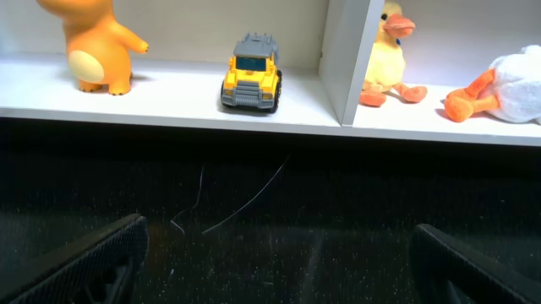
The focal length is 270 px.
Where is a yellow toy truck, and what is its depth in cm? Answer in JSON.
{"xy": [252, 83], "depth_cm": 28.0}
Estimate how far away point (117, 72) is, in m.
0.32
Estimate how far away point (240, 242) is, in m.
0.27
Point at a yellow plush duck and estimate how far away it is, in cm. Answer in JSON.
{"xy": [397, 26], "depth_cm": 33.0}
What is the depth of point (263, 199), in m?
0.32
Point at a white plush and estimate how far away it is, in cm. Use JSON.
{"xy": [516, 87], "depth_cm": 29.6}
